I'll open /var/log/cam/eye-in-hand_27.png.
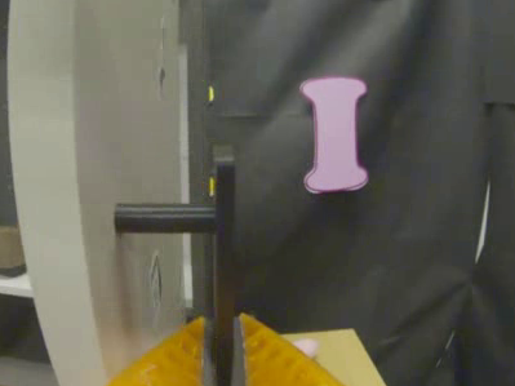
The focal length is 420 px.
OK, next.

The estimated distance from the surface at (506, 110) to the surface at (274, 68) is 24.4 inches.
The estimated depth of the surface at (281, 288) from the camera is 43.3 inches.
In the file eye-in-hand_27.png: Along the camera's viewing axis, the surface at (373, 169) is 41.1 inches out.
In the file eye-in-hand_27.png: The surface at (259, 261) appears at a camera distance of 41.8 inches.
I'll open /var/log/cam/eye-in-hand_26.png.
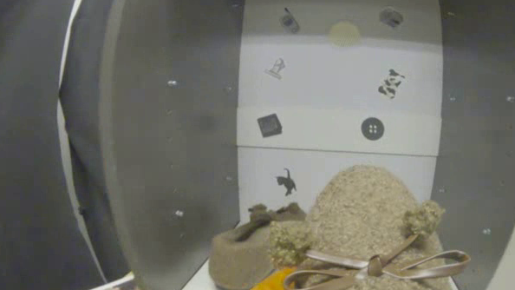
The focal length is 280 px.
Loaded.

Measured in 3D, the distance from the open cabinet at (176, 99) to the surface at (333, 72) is 10.8 inches.
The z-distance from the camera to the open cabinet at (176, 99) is 12.4 inches.
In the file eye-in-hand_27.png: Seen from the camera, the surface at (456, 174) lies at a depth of 41.7 inches.
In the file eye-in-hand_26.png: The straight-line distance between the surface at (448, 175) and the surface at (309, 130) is 9.7 inches.
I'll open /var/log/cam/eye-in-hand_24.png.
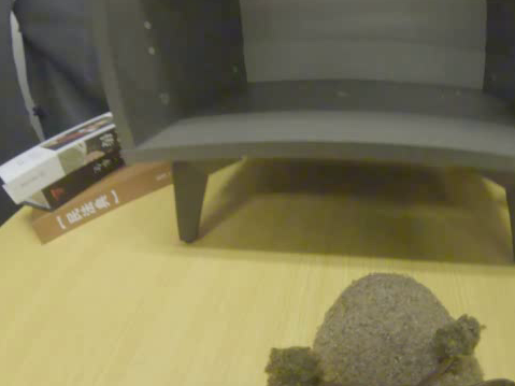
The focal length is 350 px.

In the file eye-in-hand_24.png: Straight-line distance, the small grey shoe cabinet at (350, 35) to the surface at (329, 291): 14.8 inches.
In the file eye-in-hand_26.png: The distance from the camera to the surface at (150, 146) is 10.8 inches.
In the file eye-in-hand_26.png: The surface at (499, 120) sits 8.6 inches from the camera.
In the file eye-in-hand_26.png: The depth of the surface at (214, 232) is 16.3 inches.
